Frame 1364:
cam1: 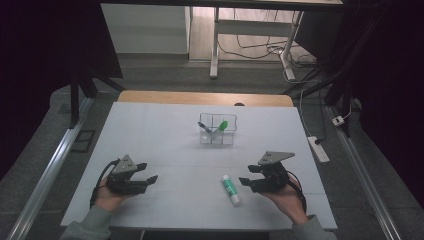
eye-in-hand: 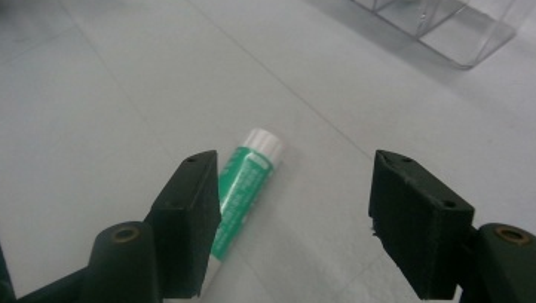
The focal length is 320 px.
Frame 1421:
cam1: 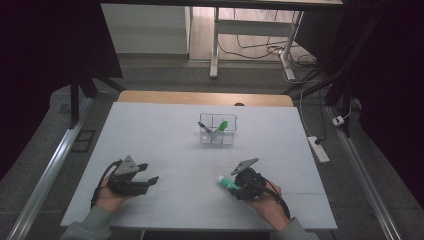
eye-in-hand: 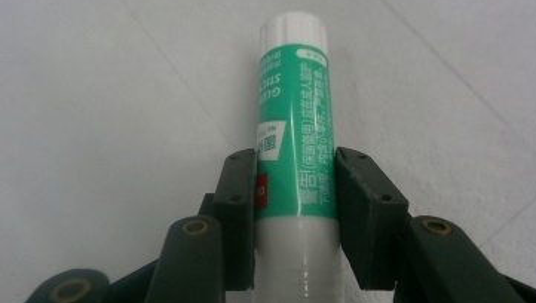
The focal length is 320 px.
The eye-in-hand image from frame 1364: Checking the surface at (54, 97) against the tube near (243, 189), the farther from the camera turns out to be the surface at (54, 97).
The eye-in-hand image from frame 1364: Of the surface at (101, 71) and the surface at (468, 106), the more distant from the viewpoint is the surface at (101, 71).
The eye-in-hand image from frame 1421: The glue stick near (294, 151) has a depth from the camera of 88 millimeters.
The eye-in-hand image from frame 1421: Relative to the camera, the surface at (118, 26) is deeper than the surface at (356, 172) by 60 millimeters.
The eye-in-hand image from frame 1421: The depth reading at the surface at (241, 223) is 71 millimeters.
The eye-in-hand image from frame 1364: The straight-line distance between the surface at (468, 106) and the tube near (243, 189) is 152 millimeters.
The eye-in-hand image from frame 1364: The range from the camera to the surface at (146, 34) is 271 millimeters.
